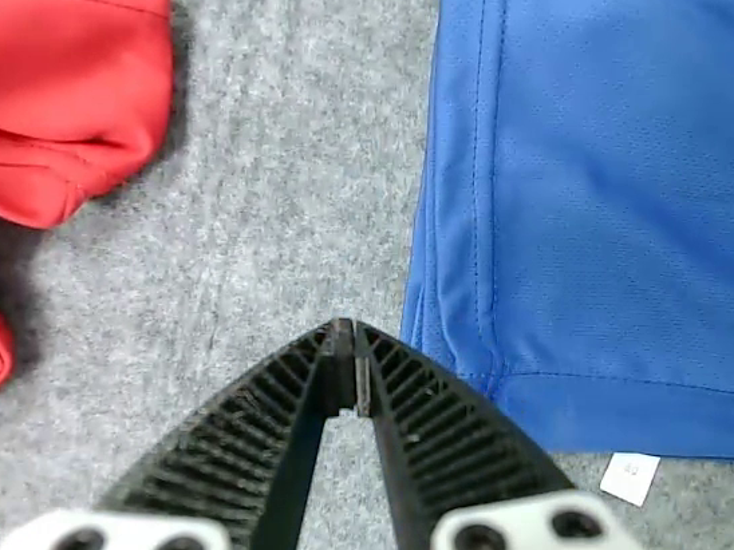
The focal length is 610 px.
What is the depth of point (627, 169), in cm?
18.6
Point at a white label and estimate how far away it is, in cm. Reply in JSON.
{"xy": [628, 475], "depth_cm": 19.3}
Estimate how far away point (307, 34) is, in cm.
19.1
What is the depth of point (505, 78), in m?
0.188
